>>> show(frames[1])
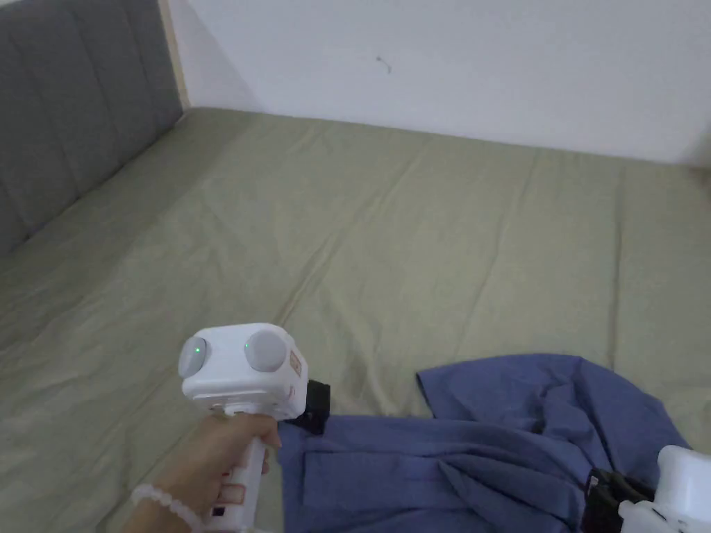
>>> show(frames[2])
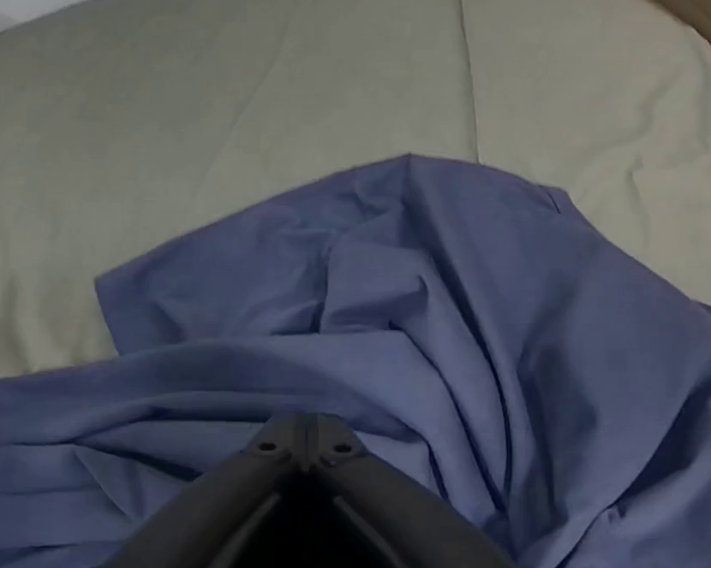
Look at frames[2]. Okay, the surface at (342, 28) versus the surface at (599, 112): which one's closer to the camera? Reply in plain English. the surface at (599, 112)
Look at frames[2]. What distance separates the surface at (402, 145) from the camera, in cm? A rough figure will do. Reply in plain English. Looks like 38 centimetres.
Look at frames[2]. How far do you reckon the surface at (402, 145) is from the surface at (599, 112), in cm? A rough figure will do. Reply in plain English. Straight line: 20 centimetres.
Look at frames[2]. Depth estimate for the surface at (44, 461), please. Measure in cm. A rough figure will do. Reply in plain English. Close to 22 centimetres.
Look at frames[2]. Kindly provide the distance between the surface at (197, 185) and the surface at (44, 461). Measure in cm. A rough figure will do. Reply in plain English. They're about 24 centimetres apart.
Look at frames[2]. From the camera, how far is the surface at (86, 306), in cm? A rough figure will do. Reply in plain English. 31 centimetres.
